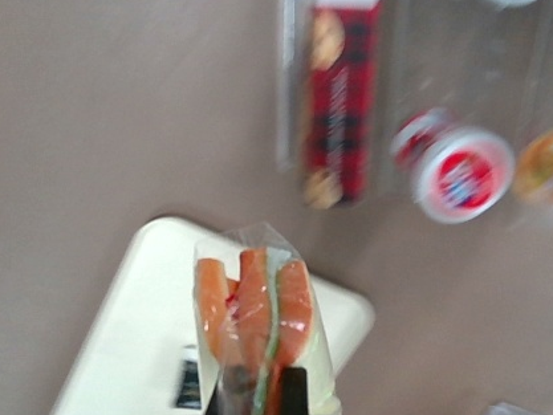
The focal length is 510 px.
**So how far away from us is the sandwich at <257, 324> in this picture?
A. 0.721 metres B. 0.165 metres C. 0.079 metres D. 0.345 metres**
B

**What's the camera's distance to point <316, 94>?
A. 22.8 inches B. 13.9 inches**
B

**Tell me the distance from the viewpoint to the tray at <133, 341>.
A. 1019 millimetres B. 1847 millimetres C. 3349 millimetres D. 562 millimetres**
D

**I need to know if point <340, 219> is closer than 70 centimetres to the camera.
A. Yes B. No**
A

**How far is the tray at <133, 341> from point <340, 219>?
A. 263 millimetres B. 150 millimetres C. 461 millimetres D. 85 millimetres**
A

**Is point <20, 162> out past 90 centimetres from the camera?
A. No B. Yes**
A

